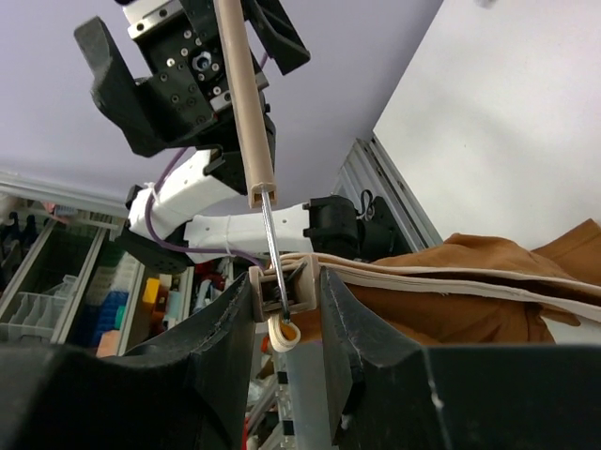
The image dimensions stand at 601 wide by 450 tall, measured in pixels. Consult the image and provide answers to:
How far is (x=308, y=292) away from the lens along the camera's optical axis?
13.9 centimetres

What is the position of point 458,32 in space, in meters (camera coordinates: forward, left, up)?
(0.559, -0.238, 0.298)

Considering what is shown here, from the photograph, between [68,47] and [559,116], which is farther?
[68,47]

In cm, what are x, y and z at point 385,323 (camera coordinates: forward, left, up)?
(8.9, -2.0, -2.3)

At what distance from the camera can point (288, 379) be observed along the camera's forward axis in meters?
0.885

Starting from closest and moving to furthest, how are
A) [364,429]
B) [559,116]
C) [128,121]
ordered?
[364,429]
[128,121]
[559,116]

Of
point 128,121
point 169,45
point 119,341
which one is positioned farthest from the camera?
point 119,341

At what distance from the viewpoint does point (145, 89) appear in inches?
10.46

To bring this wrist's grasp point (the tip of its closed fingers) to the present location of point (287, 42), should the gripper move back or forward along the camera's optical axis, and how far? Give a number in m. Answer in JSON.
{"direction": "forward", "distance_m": 0.078}

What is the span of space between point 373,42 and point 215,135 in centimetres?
44.3

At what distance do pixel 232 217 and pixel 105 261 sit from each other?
2.375 metres

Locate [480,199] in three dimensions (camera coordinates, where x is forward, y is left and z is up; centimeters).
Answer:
(45.8, -22.0, 3.6)

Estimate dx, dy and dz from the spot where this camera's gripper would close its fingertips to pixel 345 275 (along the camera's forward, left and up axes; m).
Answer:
(0.031, -0.026, -0.004)

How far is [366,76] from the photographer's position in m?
0.712

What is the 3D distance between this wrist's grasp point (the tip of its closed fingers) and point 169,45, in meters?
0.225

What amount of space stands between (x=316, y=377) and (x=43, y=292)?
228.1cm

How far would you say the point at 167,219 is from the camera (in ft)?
1.644

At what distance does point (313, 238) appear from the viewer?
0.527 metres

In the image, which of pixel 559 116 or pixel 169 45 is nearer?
pixel 169 45

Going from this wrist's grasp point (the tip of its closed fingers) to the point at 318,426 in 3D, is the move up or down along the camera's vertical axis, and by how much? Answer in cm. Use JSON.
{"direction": "down", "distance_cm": 36.4}

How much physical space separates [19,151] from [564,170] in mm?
890

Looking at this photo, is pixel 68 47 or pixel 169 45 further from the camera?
pixel 68 47

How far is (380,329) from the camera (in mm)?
84

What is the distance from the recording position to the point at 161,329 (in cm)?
231.7

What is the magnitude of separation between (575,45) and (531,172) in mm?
134

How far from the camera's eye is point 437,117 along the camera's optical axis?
0.568 m

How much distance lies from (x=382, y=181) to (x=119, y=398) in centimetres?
67.2
